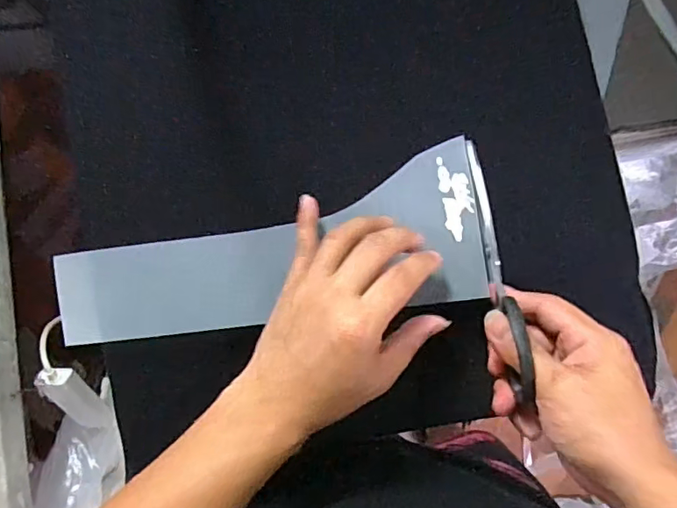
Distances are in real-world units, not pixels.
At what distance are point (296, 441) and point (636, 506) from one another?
0.18 metres

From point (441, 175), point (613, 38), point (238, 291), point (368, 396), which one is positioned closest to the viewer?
point (368, 396)

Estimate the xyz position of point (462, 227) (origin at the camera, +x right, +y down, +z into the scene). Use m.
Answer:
(0.087, -0.018, 0.373)

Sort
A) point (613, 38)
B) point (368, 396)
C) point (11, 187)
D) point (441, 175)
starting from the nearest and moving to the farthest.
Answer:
point (368, 396), point (441, 175), point (613, 38), point (11, 187)

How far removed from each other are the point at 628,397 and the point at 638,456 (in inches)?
1.17

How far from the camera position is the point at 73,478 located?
0.67 m

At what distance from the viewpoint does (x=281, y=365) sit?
1.022ft

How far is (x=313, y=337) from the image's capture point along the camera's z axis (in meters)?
0.31

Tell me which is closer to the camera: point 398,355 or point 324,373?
point 324,373

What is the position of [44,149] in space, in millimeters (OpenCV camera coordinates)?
(-362, -128, 627)

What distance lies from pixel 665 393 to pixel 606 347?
1.16 m

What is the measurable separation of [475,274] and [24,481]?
516 mm

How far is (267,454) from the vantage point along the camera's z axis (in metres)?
0.30

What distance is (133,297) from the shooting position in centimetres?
40.6

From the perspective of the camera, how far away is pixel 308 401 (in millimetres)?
306

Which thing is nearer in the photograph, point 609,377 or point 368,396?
point 609,377

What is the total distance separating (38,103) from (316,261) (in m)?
0.50

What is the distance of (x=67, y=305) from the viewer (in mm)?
391

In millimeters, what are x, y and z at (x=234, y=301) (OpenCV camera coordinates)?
(-86, 39, 428)

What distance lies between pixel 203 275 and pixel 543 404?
26.9 centimetres

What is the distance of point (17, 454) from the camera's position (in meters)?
0.54

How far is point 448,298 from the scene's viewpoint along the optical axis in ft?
1.22

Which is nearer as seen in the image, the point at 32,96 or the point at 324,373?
the point at 324,373
